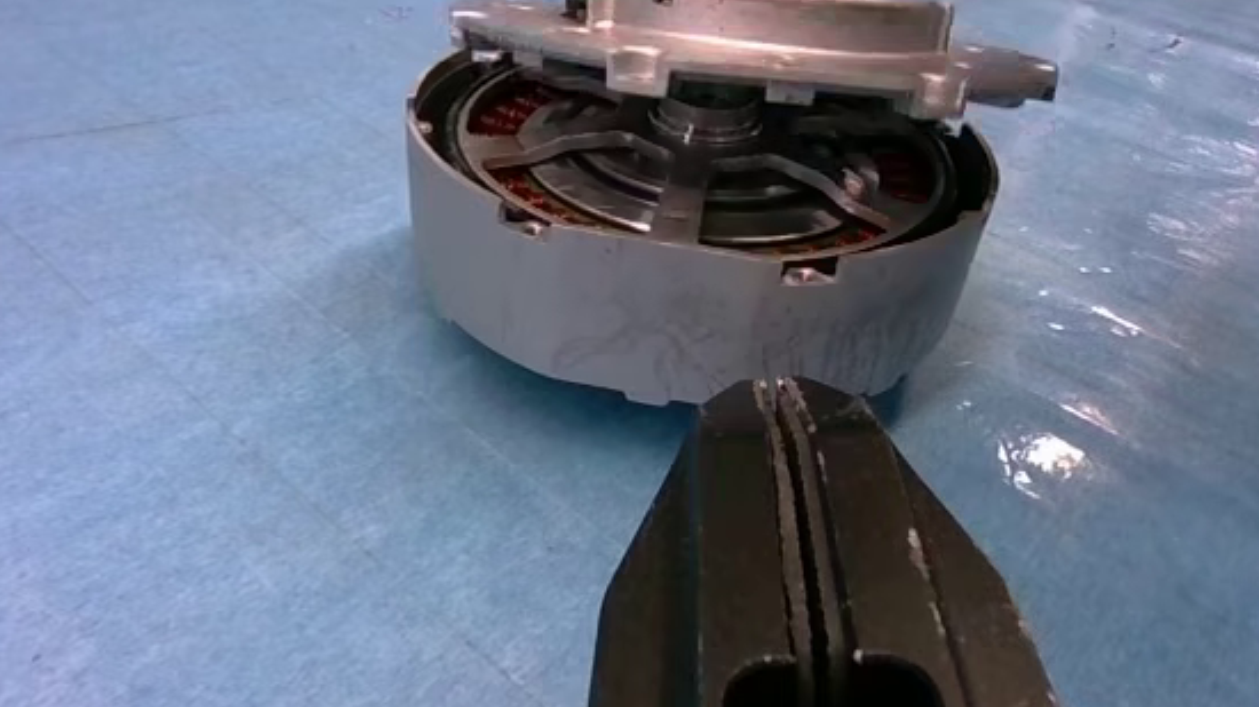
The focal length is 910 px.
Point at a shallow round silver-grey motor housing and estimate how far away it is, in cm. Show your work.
Position in the image: (685, 188)
Endpoints: (411, 161), (983, 222)
Span in the image = sqrt((983 - 411)^2 + (222 - 161)^2) = 575 px
Actual span: about 8.5 cm
Distance = focal length * actual span / span in the image = 910 * 8.5 / 575 = 13.5 cm
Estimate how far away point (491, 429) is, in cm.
13.7
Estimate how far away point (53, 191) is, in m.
0.171
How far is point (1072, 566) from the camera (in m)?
0.129
